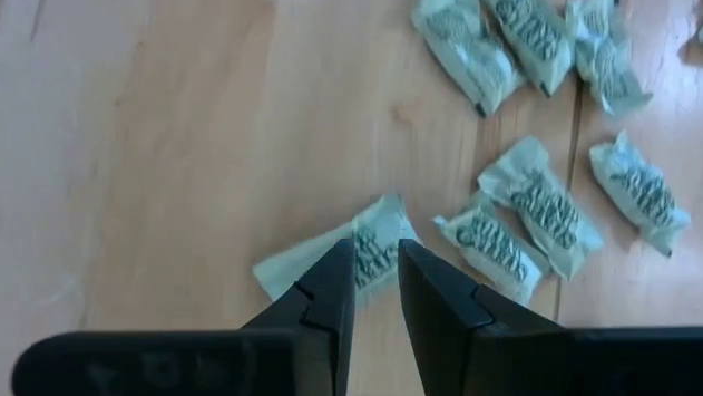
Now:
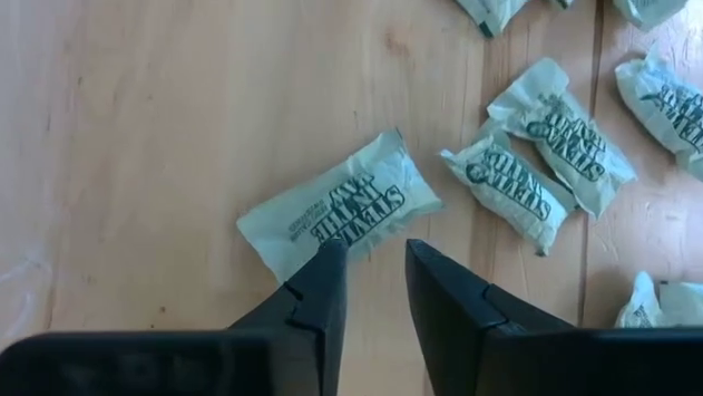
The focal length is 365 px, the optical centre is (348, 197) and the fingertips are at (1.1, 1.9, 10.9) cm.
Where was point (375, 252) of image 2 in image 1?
[373, 306]
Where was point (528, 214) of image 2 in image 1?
[508, 276]
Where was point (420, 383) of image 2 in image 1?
out of view
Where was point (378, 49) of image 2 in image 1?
[386, 121]
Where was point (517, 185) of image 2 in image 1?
[499, 250]
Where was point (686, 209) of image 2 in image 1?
[647, 275]
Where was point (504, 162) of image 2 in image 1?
[489, 228]
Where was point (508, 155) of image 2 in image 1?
[493, 222]
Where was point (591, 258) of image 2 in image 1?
[561, 316]
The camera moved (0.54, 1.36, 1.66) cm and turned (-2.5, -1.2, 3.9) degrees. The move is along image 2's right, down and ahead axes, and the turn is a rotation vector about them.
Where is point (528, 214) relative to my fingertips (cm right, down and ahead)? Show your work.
Same point in image 1: (508, 276)
Lens distortion: small
With the camera's turn undone = (508, 276) rotated by (2.5, 1.2, -3.9) degrees = (520, 249)
Parallax in y = 249 − 214 = 35 px
Pixels from centre = 249 − 197 = 52 px
Depth = (focal length × move down − pixels from centre × move ahead) / parallax = (365 × 1.36 − 52 × 1.66) / 35 = (496.4 − 86.32) / 35 = 410.08 / 35 = 11.7 cm
Right of the camera = (x − centre x) × depth / focal length = (528 − 348) × 11.7 / 365 = 5.8 cm
Down from the camera = (y − centre y) × depth / focal length = (214 − 197) × 11.7 / 365 = 0.5 cm
Offset = (right, down, depth) − fingertips = (5.8, 0.5, 11.7) − (1.1, 1.9, 10.9) = (4.7, -1.4, 0.8) cm
Would the fingertips close on that exact spot? maybe
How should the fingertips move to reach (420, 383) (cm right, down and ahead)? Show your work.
Same point in image 1: out of view, so can't triangulate
Depth ≈ 12.2 cm
Right of the camera = (x − centre x) × depth / focal length = (420 − 348) × 12.2 / 365 = 2.4 cm
Down from the camera = (y − centre y) × depth / focal length = (383 − 197) × 12.2 / 365 = 6.2 cm
Offset = (right, down, depth) − fingertips = (2.4, 6.2, 12.2) − (1.1, 1.9, 10.9) = (1.3, 4.3, 1.3) cm
Would the fingertips close on that exact spot? no
